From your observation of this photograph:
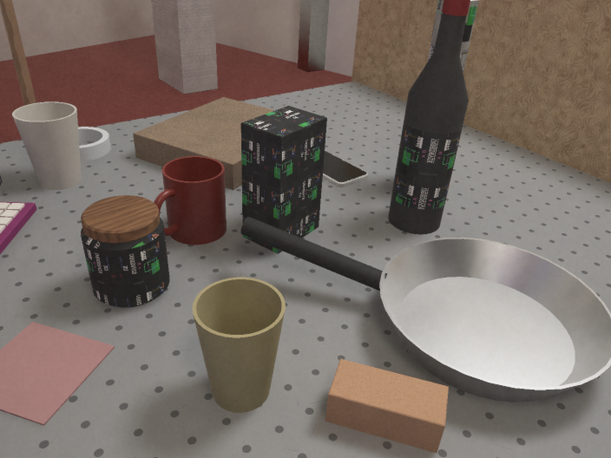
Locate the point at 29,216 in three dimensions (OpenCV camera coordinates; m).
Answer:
(-0.374, -0.017, 0.705)

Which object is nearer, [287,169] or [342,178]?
[287,169]

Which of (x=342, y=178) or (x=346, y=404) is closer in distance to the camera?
(x=346, y=404)

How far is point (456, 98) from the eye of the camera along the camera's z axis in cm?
62.9

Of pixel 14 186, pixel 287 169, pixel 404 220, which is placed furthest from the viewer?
pixel 14 186

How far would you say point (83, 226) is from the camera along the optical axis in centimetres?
52.4

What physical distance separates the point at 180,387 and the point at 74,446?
0.097 metres

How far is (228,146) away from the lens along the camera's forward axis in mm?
841

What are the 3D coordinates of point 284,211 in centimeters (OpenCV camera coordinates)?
(-2.6, -2.2, 64.1)

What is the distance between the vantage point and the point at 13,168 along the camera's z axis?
0.830 m

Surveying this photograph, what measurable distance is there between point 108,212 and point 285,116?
23.8 centimetres

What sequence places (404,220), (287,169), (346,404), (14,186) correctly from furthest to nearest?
(14,186)
(404,220)
(287,169)
(346,404)

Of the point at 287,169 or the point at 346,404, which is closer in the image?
the point at 346,404

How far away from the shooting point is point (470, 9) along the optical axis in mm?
688

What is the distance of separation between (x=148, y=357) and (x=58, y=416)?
9.3 centimetres

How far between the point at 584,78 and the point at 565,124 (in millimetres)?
85

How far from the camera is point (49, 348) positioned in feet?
1.662

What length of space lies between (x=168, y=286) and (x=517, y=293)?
0.414 m

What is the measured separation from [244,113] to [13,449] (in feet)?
2.284

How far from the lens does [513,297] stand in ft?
2.002

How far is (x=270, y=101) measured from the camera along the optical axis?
3.856 ft

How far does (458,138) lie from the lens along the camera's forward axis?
0.667 m

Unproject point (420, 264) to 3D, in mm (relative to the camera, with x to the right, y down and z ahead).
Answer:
(139, 44, 622)
